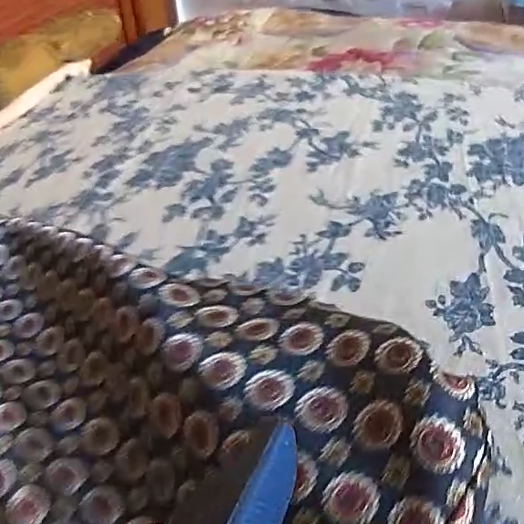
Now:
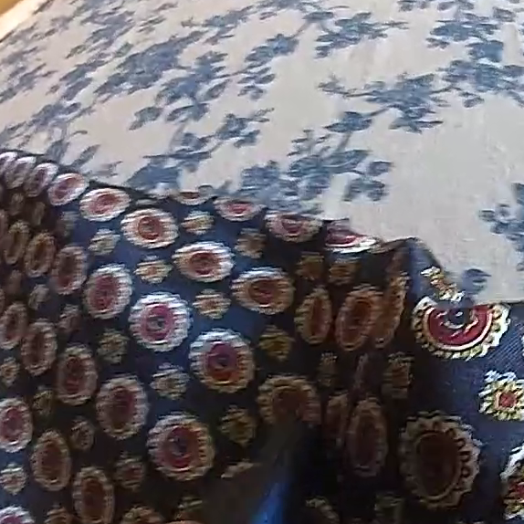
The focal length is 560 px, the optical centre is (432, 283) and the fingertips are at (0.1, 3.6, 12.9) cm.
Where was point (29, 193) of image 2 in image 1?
[91, 267]
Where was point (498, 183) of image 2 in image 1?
[440, 280]
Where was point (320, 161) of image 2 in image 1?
[313, 260]
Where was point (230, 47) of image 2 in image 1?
[237, 155]
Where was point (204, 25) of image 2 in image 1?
[213, 131]
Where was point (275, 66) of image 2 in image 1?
[275, 177]
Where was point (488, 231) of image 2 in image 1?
[430, 314]
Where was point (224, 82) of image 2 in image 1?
[235, 188]
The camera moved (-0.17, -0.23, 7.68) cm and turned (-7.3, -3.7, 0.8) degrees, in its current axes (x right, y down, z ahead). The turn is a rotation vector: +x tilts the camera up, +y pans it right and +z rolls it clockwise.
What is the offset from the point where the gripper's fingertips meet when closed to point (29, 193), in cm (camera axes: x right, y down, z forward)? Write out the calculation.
In image 1: (91, 267)
Lens distortion: too large to triangulate
Estimated depth ≈ 14.3 cm
Right of the camera ≈ -12.9 cm
Down from the camera ≈ -2.9 cm
Offset = (right, down, depth) - fingertips = (-12.9, -2.9, 14.3) - (0.1, 3.6, 12.9) = (-13.0, -6.5, 1.4) cm
If I closed now, would that point be between the fingertips? no
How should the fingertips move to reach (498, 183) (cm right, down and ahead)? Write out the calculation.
In image 1: (440, 280)
Lens distortion: small
With the camera's turn undone = (440, 280) rotated by (7.3, 3.7, -0.8) degrees = (476, 208)
Parallax in y = 208 - 183 = 25 px
Pixels from centre = 208 - 283 = -75 px
Depth = (focal length · move down - pixels from centre · move ahead) / parallax = (560 · (-0.23) - (-75) · 7.68) / 25 = (-128.8 - (-576)) / 25 = 447.2 / 25 = 17.9 cm
Right of the camera = (x - centre x) · depth / focal length = (498 - 432) · 17.9 / 560 = 2.1 cm
Down from the camera = (y - centre y) · depth / focal length = (183 - 283) · 17.9 / 560 = -3.2 cm
Offset = (right, down, depth) - fingertips = (2.1, -3.2, 17.9) - (0.1, 3.6, 12.9) = (2.0, -6.8, 5.0) cm
If I closed now, would that point be between the fingertips? no
